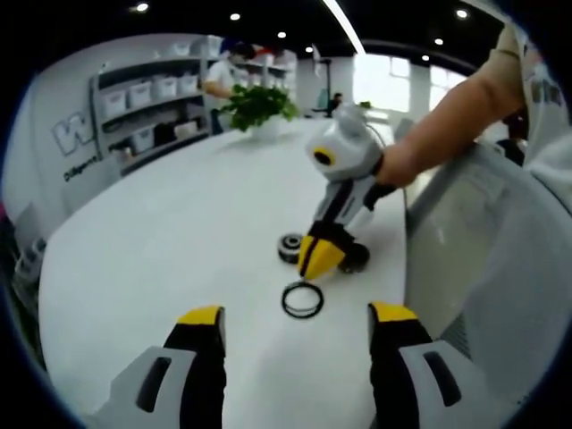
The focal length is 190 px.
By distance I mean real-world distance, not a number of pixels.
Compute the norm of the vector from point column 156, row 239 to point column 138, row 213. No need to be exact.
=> About 191 mm
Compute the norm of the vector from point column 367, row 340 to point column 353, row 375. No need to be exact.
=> About 40 mm
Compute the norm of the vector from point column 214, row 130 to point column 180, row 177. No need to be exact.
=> About 1207 mm
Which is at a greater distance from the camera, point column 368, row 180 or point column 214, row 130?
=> Point column 214, row 130
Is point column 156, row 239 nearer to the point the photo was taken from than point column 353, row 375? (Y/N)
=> N
